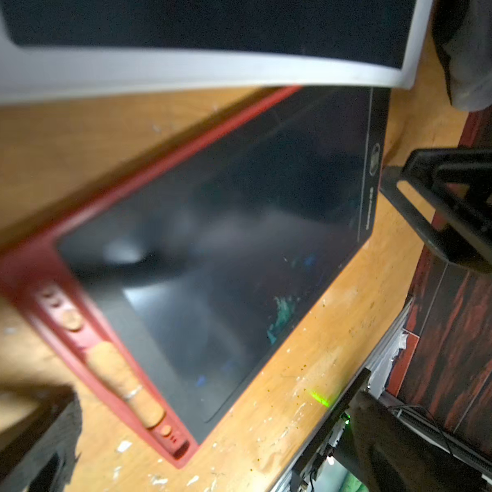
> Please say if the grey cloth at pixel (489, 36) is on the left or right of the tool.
Right.
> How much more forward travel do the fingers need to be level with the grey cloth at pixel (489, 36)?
0.197 m.
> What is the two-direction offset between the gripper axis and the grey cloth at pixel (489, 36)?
Right 0.215 m, then up 0.129 m.
